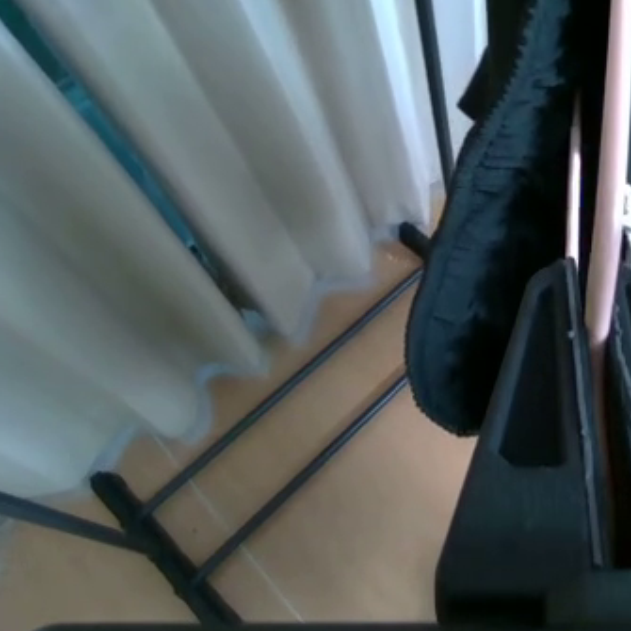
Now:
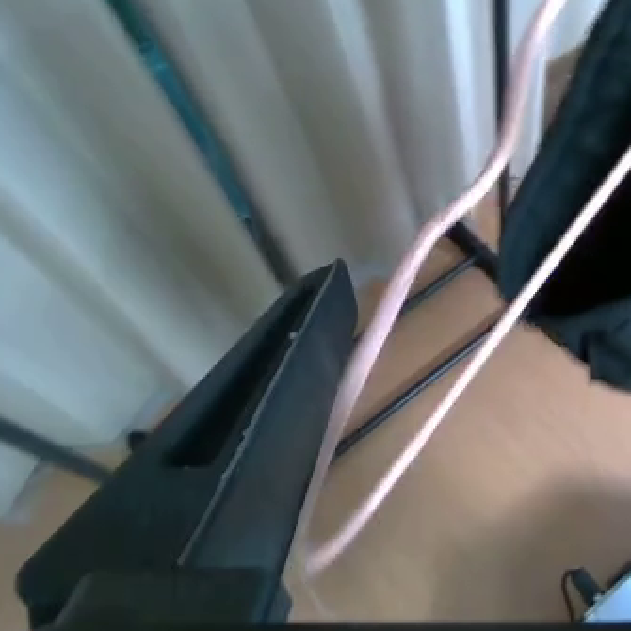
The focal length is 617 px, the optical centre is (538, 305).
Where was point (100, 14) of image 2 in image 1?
[8, 51]
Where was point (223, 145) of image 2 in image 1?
[157, 175]
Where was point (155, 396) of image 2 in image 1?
[117, 437]
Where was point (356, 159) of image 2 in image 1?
[299, 175]
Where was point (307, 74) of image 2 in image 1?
[238, 94]
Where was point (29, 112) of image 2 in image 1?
out of view
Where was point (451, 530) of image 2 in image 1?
[434, 536]
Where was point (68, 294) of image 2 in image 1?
[11, 342]
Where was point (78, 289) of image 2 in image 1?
[20, 335]
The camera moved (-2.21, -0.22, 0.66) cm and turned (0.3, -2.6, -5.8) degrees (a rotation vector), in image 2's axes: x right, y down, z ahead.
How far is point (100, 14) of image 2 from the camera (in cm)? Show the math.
Same point in image 1: (8, 51)
Lens distortion: small
Without the rotation = (8, 51) rotated by (-0.3, 2.6, 5.8) degrees = (83, 15)
Disparity in x = 83 - 100 = -17 px
Pixels from centre = 83 - 538 = -455 px
Depth = (focal length × move right - pixels from centre × move ahead) / disparity = (617 × (-2.21) - (-455) × 0.66) / (-17) = (-1363.57 - (-300.3)) / (-17) = -1063.27 / (-17) = 62.5 cm
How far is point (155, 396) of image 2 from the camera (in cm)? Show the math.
Same point in image 1: (117, 437)
Lens distortion: small
Without the rotation = (117, 437) rotated by (-0.3, 2.6, 5.8) degrees = (146, 396)
Disparity in x = 146 - 155 = -9 px, too small to triangulate
Depth by eye ≈ 116.6 cm
